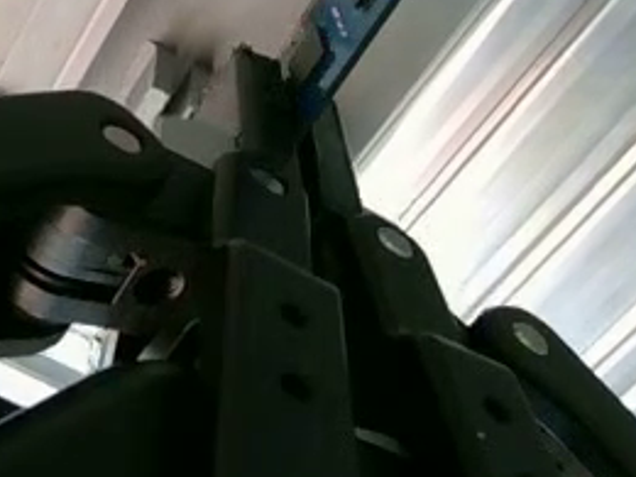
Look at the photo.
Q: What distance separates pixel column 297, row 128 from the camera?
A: Roughly 15.7 cm.
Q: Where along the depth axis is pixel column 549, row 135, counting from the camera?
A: That's 26.2 cm.
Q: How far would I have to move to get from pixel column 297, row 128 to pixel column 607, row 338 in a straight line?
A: Roughly 17.7 cm.
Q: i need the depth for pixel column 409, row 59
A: Its depth is about 24.0 cm.
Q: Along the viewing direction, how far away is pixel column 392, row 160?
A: Its depth is about 26.2 cm.
